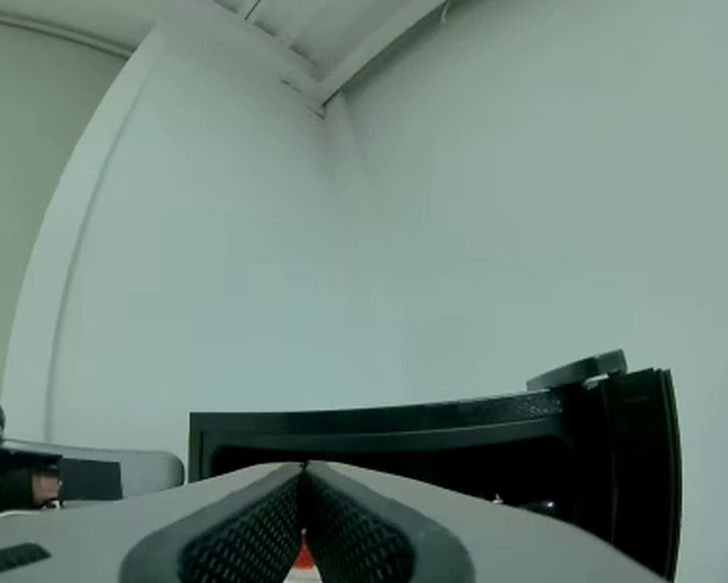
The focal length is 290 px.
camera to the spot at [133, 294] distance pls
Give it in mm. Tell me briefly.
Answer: Seen from the camera, the spot at [133, 294] lies at a depth of 555 millimetres.
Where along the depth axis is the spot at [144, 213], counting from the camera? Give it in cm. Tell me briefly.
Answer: The spot at [144, 213] is at a depth of 63.6 centimetres.
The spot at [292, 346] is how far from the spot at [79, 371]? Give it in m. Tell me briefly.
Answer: Measured point to point, the spot at [79, 371] and the spot at [292, 346] are 0.581 metres apart.
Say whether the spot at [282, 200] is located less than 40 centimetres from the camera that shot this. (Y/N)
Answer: N
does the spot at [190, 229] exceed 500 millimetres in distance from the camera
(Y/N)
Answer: Y
